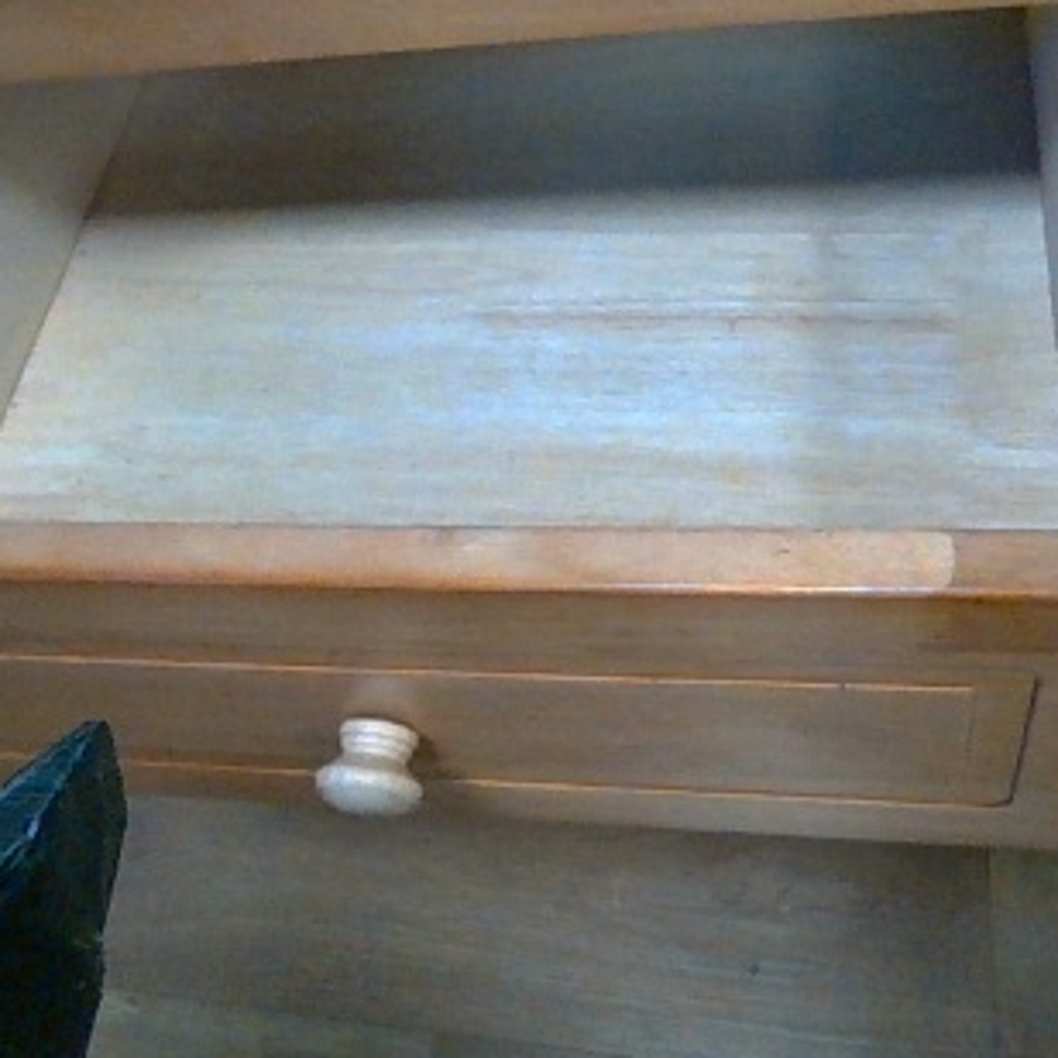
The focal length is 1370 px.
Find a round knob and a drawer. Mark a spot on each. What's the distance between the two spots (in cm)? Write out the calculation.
Round knob: pixel (365, 767), depth ≈ 31.2 cm
Drawer: pixel (650, 733), depth ≈ 30.3 cm
Offset across the image ≈ 6.5 cm
Depth offset = 31.2 − 30.3 = 0.9 cm
Total distance = √(offset across the image² + depth offset²) = √(6.5² + 0.9²) = 6.6 cm
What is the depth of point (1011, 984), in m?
0.571
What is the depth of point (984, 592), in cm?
23.4
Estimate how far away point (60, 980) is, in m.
0.087
